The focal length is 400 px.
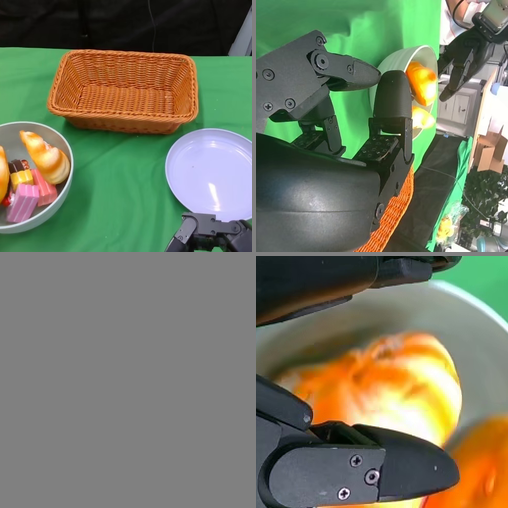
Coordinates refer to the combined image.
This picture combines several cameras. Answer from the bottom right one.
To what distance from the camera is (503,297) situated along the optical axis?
34.9cm

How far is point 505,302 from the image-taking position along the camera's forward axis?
350 millimetres

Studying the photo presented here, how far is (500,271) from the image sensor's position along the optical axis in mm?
349

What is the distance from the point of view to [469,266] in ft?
1.102
